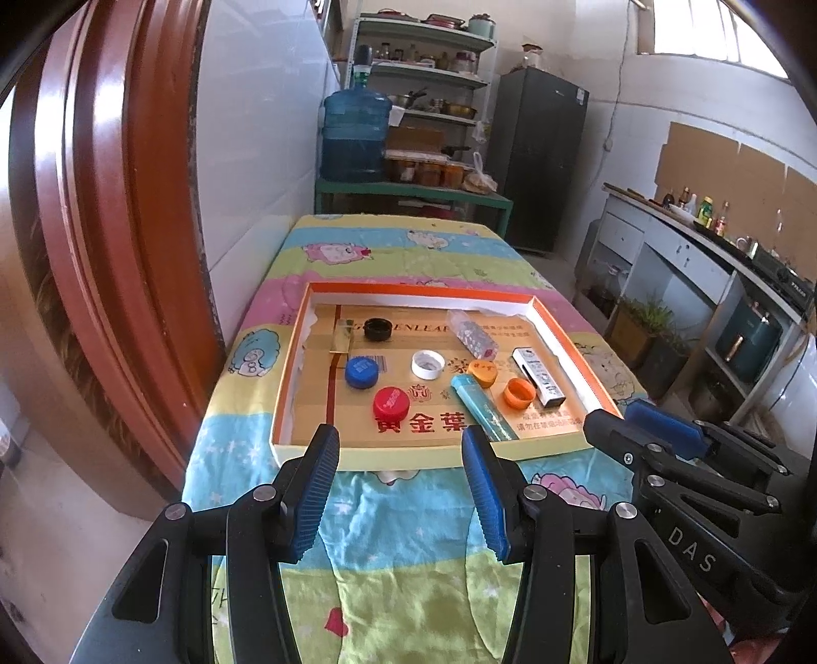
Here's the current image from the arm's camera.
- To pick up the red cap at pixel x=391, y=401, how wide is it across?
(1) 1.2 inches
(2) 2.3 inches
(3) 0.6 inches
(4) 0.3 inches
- (1)
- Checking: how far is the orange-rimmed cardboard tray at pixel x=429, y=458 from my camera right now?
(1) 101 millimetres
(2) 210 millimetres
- (2)
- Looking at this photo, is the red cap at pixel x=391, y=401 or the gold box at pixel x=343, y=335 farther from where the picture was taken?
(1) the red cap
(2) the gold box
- (2)
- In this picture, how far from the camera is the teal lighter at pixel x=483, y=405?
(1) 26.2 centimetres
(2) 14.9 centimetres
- (1)
